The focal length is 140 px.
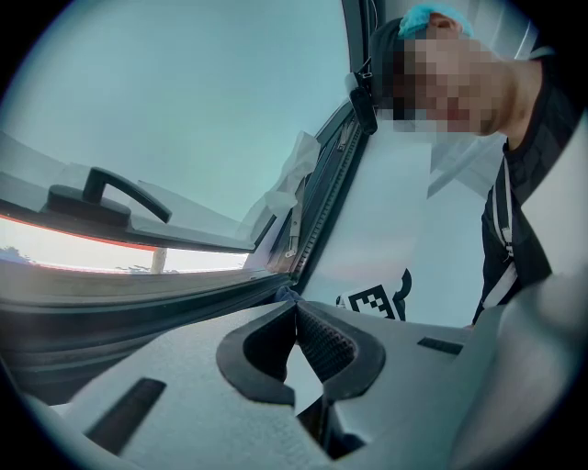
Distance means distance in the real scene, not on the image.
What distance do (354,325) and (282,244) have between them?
15.53 inches

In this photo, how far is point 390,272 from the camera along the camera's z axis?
13.36 inches

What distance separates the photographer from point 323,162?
44.5 cm

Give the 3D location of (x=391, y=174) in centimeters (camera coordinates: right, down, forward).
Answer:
(32.9, -19.7, 39.1)

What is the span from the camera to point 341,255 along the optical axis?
404mm

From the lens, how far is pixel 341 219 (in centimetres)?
42.5

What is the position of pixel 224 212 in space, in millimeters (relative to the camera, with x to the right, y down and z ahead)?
(-169, -50, 315)

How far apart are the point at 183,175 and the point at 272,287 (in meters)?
0.276

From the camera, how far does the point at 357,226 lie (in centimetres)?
40.2

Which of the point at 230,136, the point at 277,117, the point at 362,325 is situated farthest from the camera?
the point at 277,117

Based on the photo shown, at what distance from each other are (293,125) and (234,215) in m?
0.300

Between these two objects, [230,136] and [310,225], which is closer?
[230,136]

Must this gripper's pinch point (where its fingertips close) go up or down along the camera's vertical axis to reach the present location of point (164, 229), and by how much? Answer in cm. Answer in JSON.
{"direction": "up", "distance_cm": 5.9}

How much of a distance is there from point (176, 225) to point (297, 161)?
341 millimetres

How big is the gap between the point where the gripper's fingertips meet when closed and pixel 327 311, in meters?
0.029

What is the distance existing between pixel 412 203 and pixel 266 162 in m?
0.453

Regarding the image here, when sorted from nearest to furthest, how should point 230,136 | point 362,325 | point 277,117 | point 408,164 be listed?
point 362,325 → point 230,136 → point 277,117 → point 408,164

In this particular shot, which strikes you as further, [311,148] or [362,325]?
[311,148]

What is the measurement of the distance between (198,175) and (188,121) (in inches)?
3.78

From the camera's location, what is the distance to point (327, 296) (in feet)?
1.282

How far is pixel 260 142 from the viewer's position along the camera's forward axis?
28.6 cm

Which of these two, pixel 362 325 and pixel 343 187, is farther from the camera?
pixel 343 187

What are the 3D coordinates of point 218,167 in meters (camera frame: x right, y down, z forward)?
(-0.150, -0.130, 0.239)

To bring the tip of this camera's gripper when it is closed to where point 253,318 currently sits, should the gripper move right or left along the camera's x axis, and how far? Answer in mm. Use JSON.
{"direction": "left", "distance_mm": 33}

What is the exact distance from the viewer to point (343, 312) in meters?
0.083

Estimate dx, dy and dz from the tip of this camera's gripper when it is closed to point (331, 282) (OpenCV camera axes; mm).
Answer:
(104, 95, 288)

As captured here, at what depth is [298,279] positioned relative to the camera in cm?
38.3
